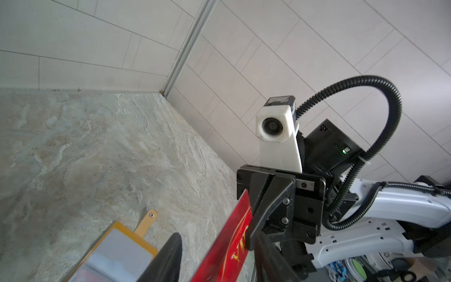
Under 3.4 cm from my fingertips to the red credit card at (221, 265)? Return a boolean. true
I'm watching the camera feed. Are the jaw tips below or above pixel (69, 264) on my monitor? above
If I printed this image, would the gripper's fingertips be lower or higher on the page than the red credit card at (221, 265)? higher
